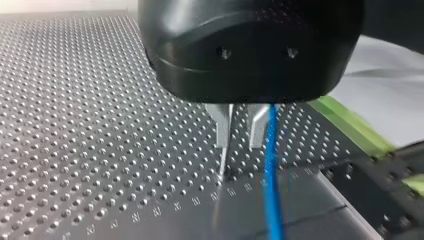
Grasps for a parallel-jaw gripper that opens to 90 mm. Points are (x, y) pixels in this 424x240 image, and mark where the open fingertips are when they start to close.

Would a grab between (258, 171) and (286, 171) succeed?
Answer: Yes

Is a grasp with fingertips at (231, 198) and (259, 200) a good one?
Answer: No

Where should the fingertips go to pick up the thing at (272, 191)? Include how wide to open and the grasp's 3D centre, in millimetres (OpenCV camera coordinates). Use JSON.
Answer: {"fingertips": [[252, 173], [290, 177]], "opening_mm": 43, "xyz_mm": [63, 52, 343]}

